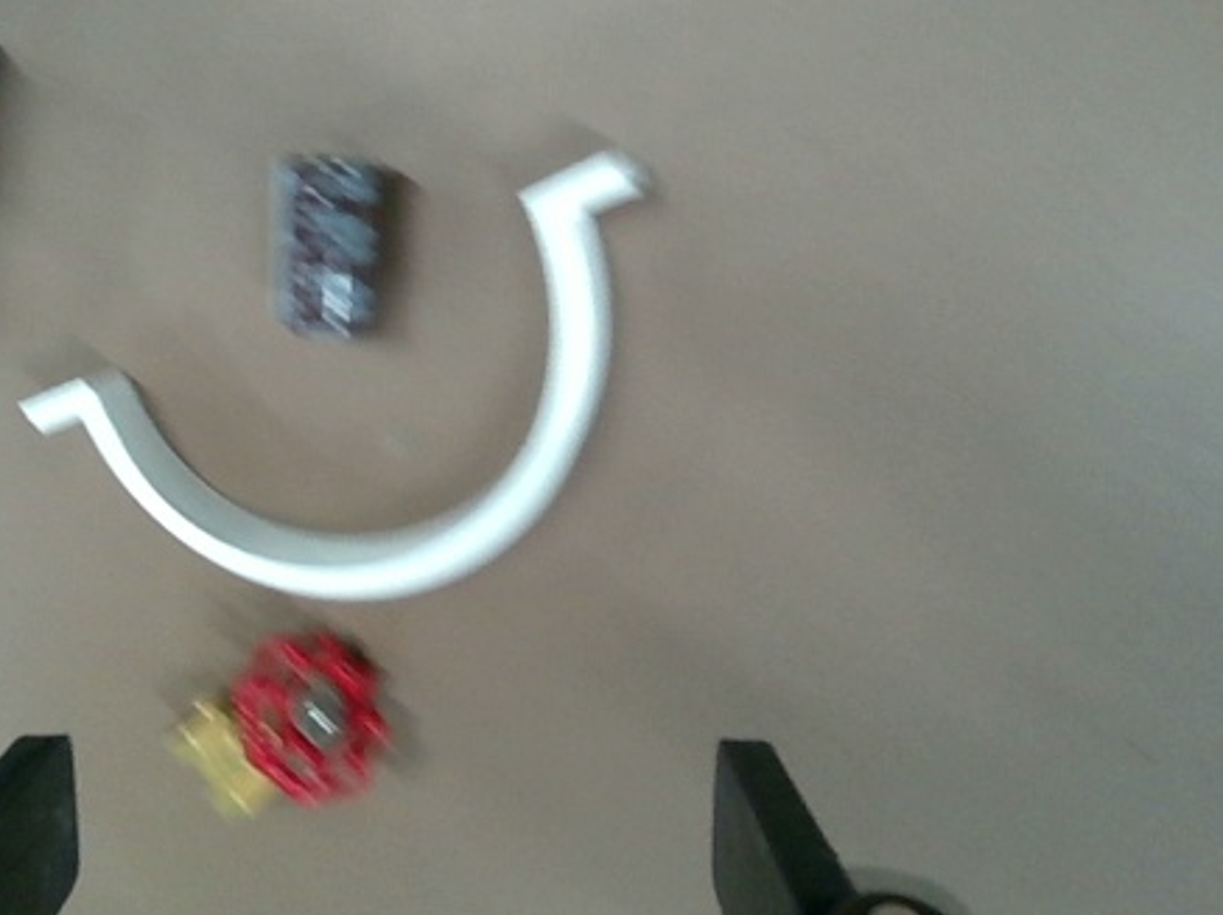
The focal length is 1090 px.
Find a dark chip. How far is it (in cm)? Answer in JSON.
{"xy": [337, 244], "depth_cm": 29.4}
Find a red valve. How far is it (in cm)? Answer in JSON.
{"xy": [309, 714], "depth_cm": 33.0}
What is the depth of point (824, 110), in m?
0.277
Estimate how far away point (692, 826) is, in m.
0.345
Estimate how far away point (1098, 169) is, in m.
0.265
